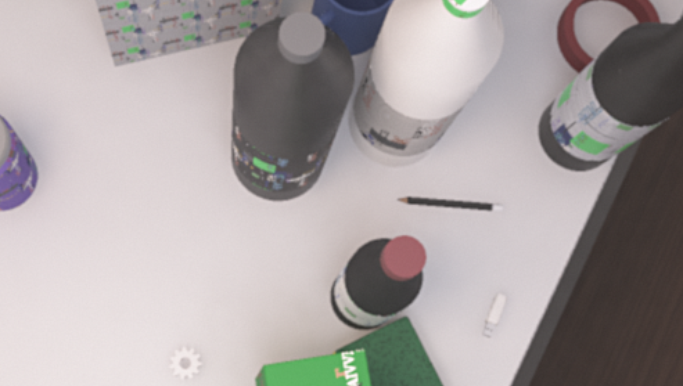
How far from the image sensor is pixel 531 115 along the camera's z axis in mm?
1030

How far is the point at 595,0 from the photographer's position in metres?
1.064

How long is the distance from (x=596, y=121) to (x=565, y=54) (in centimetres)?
15.8

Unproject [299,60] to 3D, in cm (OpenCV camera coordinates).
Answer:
(-2.7, -8.7, 69.8)

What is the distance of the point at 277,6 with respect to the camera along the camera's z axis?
964 mm

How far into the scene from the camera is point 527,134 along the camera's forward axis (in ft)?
3.364

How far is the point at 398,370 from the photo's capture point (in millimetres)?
929

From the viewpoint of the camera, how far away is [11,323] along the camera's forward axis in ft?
3.062

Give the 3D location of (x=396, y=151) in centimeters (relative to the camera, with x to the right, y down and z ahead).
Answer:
(4.9, -3.7, 95.1)

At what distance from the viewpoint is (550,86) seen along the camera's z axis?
1039 mm

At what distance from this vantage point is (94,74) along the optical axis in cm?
99.2

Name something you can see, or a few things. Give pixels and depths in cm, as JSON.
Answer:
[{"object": "plug", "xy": [495, 314], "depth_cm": 97.1}, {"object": "bottle", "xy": [635, 85], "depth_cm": 82.8}]
